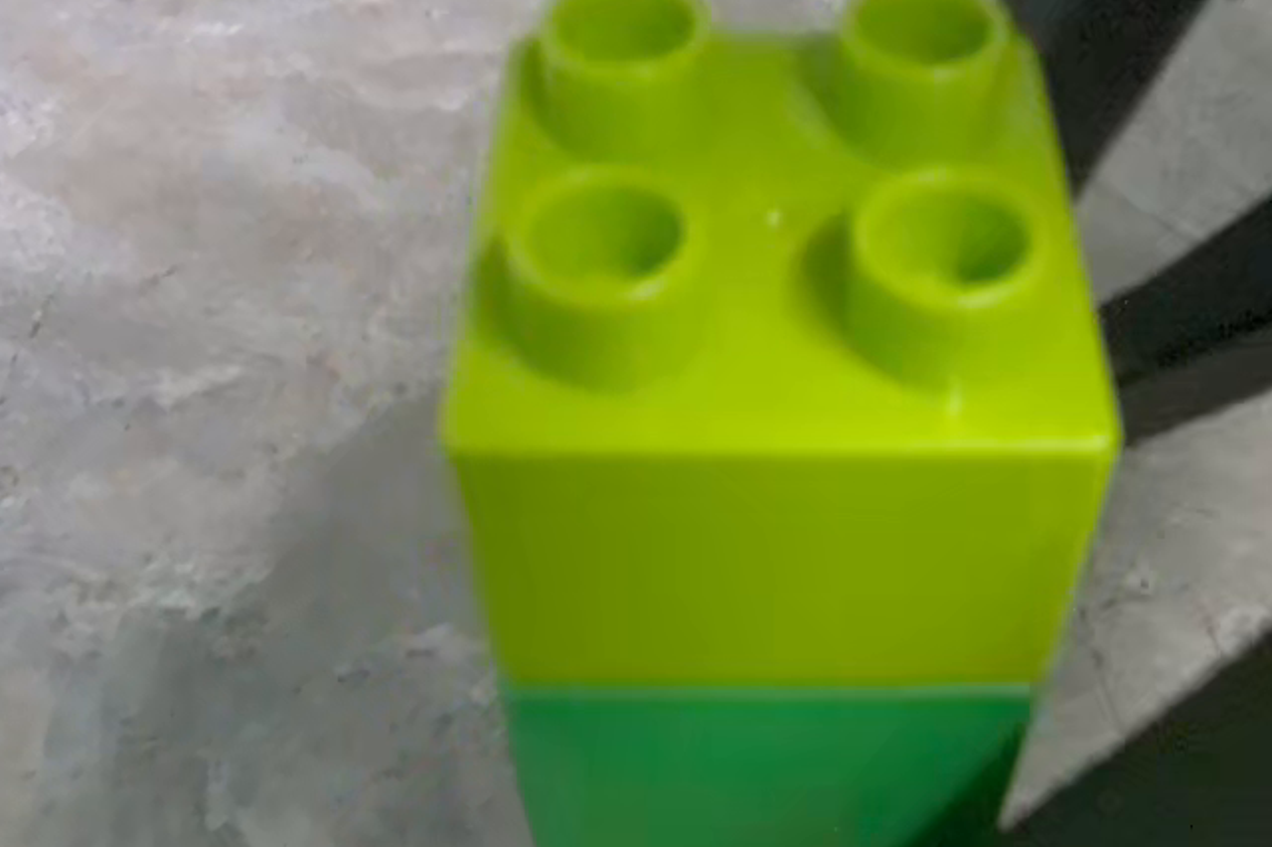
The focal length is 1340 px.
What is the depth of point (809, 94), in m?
0.07
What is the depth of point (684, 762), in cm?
7.7
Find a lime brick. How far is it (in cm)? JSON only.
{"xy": [782, 410], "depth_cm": 6.0}
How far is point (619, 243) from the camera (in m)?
0.06
